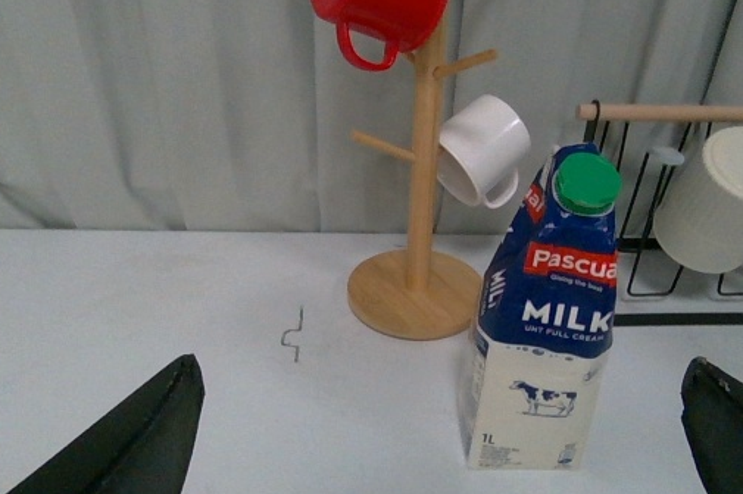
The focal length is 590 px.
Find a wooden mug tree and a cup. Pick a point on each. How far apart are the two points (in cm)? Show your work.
Wooden mug tree: at (415, 291), depth ≈ 52.9 cm
Cup: at (484, 140), depth ≈ 46.8 cm
Difference across the image ≈ 13.6 cm
Depth difference = 52.9 - 46.8 = 6.1 cm
Total distance = √(difference across the image² + depth difference²) = √(13.6² + 6.1²) = 14.9 cm
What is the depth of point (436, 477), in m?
0.379
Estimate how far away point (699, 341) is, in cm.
50.0
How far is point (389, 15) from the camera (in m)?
0.370
